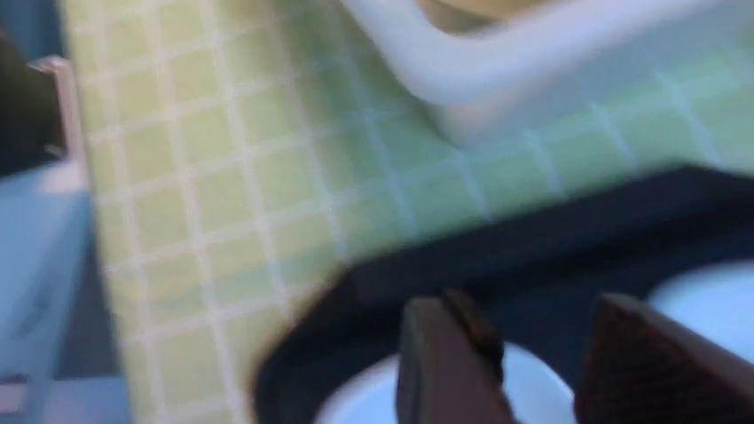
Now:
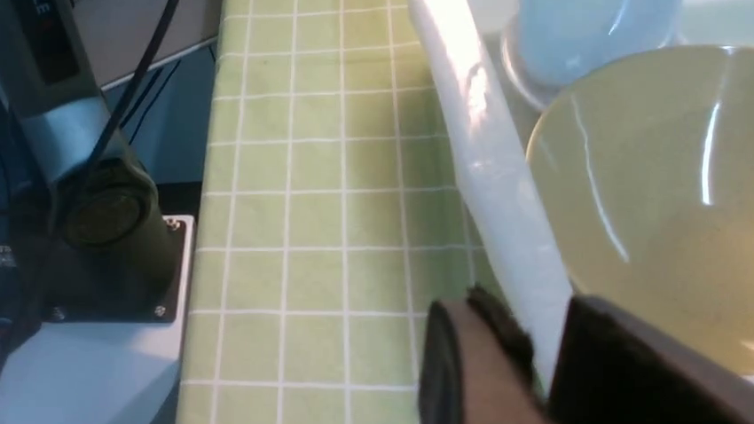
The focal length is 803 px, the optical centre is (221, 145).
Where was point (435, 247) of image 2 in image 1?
[297, 10]
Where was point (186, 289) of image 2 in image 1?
[79, 123]
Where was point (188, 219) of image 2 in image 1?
[57, 60]
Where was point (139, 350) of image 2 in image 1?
[45, 191]
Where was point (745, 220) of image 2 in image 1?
out of view
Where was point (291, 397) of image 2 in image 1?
[194, 185]
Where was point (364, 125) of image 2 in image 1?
out of view
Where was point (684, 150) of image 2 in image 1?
out of view
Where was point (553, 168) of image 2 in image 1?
out of view
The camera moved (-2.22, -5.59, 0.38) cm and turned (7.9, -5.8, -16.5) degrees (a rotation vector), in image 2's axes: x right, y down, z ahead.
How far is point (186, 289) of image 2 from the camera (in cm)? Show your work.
Same point in image 1: (79, 123)
Lens distortion: small
With the camera's turn undone = (79, 123) rotated by (-7.9, 5.8, 16.5) degrees = (157, 205)
Disparity in y = 205 - 289 = -84 px
Pixels from centre = 205 - 145 = 60 px
Depth = (focal length × move down - pixels from centre × move ahead) / disparity = (803 × (-5.59) - 60 × 0.38) / (-84) = (-4488.77 - 22.8) / (-84) = -4511.57 / (-84) = 53.7 cm
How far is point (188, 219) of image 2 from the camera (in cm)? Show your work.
Same point in image 1: (57, 60)
Lens distortion: small
With the camera's turn undone = (57, 60) rotated by (-7.9, 5.8, 16.5) degrees = (155, 139)
Disparity in y = 139 - 219 = -80 px
Pixels from centre = 139 - 145 = -6 px
Depth = (focal length × move down - pixels from centre × move ahead) / disparity = (803 × (-5.59) - (-6) × 0.38) / (-80) = (-4488.77 - (-2.28)) / (-80) = -4486.49 / (-80) = 56.1 cm
